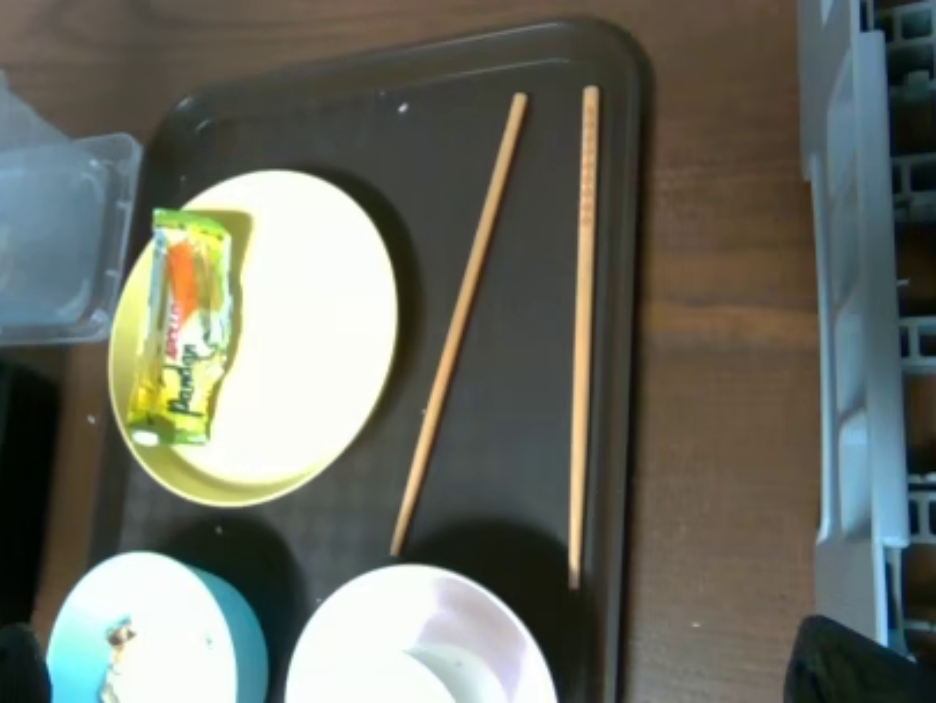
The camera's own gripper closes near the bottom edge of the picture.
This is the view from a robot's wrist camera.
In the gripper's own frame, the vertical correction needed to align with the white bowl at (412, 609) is 6 inches down.
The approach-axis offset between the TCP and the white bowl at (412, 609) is 7 inches.
